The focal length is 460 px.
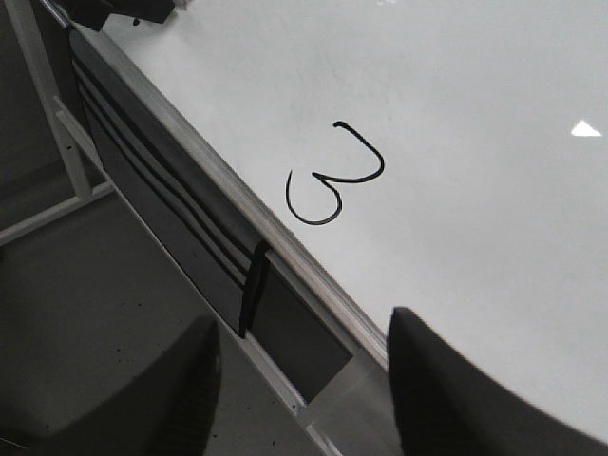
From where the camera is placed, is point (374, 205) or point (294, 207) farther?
point (294, 207)

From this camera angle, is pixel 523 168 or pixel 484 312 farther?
pixel 484 312

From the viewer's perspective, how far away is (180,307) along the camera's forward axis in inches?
46.26

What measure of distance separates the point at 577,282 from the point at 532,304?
0.027m

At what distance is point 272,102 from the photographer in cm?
35.0

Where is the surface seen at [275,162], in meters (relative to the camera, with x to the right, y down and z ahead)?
(-0.024, -0.042, 0.356)

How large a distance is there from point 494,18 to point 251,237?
307mm

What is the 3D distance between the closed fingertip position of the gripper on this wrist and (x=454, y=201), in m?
0.196

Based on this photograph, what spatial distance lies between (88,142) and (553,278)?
814mm

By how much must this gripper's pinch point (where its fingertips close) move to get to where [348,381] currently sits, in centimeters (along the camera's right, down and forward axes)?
(4.1, 13.7, 36.5)

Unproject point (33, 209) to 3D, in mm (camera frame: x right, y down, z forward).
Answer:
(-700, -22, 1199)

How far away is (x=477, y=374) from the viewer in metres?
0.083

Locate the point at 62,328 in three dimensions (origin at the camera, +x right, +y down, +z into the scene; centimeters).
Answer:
(-57.5, 25.8, 110.0)

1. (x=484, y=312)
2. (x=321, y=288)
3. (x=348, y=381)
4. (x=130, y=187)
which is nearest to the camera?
(x=484, y=312)

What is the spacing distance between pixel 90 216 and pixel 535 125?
122.1cm

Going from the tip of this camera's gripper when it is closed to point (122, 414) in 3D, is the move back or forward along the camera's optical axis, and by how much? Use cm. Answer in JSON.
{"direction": "back", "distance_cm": 4.6}

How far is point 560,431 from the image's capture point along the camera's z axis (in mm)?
66

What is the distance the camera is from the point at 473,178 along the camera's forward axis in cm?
27.9

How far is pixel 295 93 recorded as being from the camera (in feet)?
1.108

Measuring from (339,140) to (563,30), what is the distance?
0.143 meters

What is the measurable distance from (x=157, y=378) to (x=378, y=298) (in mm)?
255

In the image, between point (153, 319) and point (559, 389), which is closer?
point (559, 389)

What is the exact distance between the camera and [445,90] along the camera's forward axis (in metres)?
0.281

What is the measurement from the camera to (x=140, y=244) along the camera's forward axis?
123.9 cm

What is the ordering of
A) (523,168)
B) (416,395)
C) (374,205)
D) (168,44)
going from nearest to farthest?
(416,395)
(523,168)
(374,205)
(168,44)

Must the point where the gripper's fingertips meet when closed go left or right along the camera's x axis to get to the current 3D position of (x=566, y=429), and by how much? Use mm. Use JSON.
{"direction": "right", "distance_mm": 36}

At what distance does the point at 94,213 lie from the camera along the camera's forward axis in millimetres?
1259
